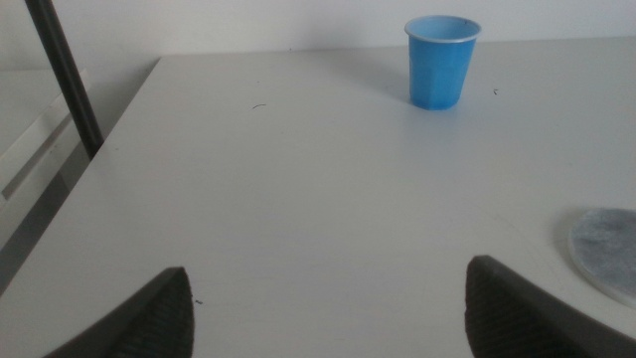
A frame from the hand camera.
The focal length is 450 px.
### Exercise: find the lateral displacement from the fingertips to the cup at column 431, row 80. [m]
Right: 0.110 meters.

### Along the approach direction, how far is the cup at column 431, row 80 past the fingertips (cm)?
35.0 centimeters.

